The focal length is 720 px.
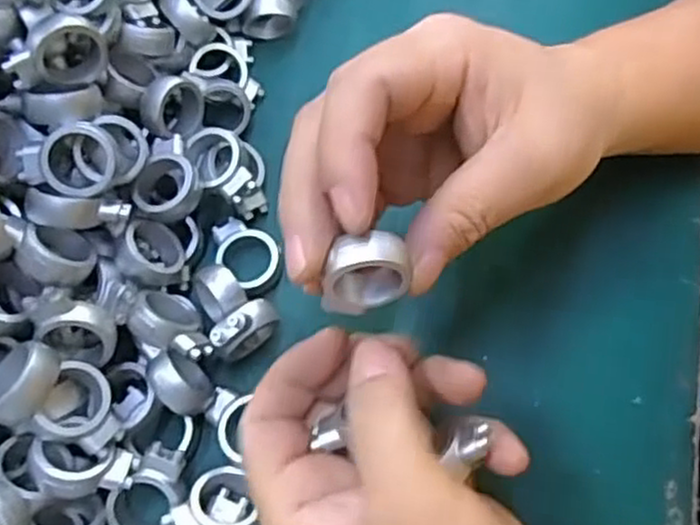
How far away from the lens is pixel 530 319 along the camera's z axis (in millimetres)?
292

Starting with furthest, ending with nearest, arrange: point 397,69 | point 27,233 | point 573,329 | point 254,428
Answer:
1. point 573,329
2. point 27,233
3. point 254,428
4. point 397,69

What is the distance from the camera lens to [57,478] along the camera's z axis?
244 mm

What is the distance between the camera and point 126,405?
0.28 metres

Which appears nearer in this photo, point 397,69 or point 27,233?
point 397,69

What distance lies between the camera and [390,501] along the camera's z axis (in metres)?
0.19

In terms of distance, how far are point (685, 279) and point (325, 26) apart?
20.2 centimetres

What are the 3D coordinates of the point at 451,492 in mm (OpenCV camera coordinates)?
(27, 61, 196)

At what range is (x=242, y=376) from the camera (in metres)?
0.29

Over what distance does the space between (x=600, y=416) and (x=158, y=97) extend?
0.700 ft

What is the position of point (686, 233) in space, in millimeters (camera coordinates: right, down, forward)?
(144, -12, 298)

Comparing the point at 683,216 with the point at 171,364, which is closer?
the point at 171,364

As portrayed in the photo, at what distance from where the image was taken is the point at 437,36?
20.8cm

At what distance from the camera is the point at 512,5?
0.35m

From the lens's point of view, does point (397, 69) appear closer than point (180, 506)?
Yes

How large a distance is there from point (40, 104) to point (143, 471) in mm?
134

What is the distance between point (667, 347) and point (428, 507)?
0.14 meters

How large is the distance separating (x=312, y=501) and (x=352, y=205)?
3.47 inches

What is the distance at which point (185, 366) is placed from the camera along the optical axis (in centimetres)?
27.0

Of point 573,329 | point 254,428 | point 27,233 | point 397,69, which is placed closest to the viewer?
point 397,69

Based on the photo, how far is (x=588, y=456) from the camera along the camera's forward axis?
271mm

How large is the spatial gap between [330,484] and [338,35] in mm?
217

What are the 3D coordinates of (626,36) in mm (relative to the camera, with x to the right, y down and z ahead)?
(102, -83, 254)
